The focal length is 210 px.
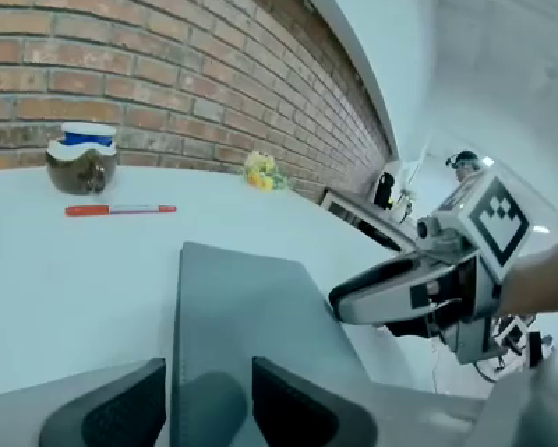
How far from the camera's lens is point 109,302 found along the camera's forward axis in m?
0.105

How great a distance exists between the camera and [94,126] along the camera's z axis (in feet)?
0.694

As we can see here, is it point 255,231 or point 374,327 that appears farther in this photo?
point 255,231

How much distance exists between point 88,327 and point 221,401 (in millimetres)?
92

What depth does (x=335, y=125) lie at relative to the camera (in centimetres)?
125.3

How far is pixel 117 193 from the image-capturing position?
244 millimetres

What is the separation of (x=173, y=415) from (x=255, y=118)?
832mm

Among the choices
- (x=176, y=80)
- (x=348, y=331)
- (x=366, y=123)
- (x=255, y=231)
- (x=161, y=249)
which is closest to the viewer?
(x=161, y=249)

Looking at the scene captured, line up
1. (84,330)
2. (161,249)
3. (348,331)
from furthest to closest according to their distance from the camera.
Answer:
(348,331) > (161,249) > (84,330)

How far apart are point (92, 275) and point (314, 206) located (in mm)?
641

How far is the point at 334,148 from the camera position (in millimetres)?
1392

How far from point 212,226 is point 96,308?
188 mm

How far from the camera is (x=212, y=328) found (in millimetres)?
116

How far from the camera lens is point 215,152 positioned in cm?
68.0

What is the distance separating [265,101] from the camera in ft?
2.438

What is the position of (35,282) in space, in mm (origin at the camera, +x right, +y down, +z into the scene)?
(-166, 36, 80)

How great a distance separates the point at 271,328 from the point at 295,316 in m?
0.026

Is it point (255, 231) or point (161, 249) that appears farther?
point (255, 231)

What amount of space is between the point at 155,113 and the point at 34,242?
0.471m

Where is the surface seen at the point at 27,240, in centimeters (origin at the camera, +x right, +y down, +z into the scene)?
(-21.3, 0.6, 10.0)

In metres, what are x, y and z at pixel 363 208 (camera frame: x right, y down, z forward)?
(0.586, -0.107, 1.511)

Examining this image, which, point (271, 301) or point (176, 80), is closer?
point (271, 301)

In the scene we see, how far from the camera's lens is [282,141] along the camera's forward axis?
3.079 feet
